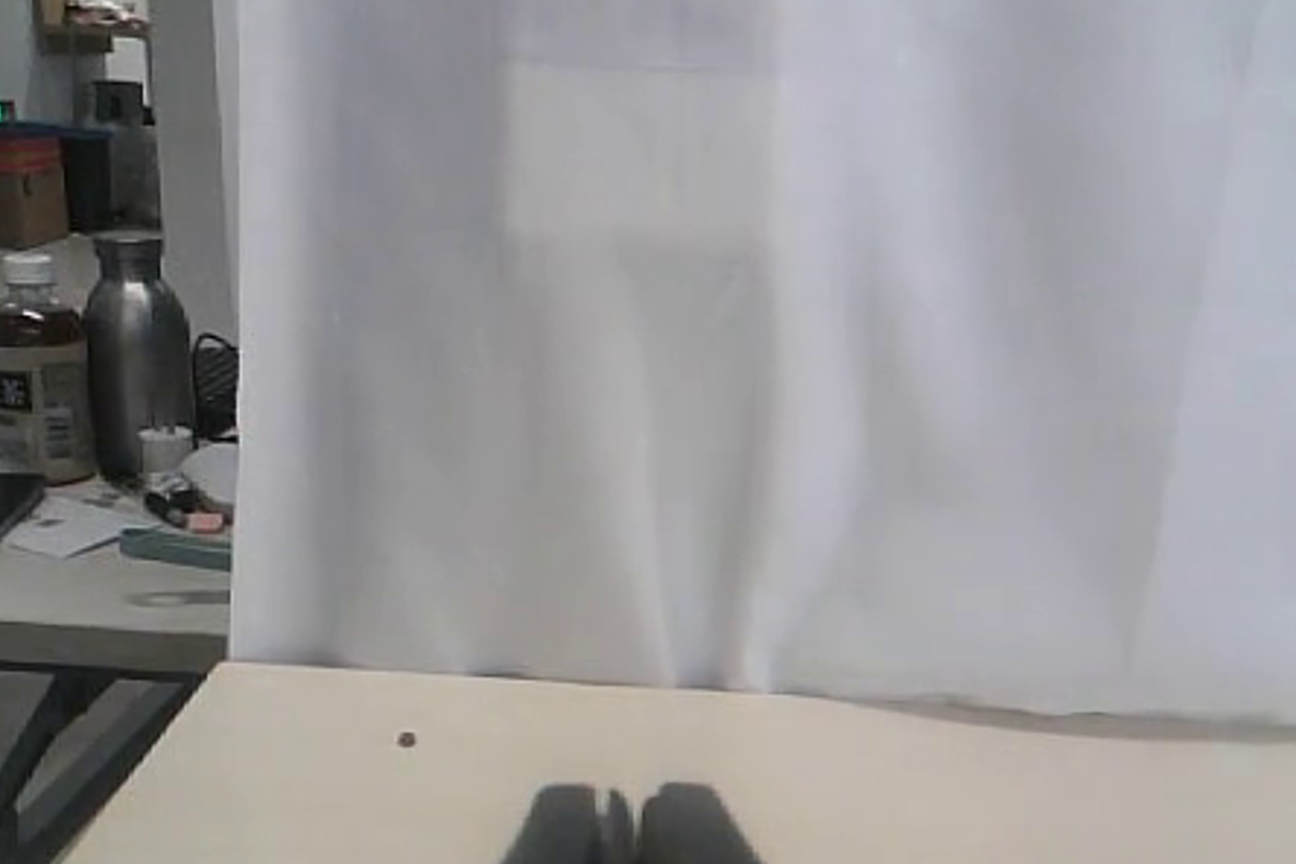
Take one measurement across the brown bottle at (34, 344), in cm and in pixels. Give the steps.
Real size ≈ 15.9 cm
Endpoints: (28, 254), (44, 478)
Size in the image = sqrt((44 - 28)^2 + (478 - 254)^2) = 225 px
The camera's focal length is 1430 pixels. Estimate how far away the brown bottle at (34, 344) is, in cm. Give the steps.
Depth = focal length * real size / size in the image = 1430 * 15.9 / 225 = 101.1 cm
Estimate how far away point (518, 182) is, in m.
0.634
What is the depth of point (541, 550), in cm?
69.8
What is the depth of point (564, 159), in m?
0.629
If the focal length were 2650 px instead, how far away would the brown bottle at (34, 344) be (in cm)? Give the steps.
Depth = focal length * real size / size in the image = 2650 * 15.9 / 225 = 187.3 cm
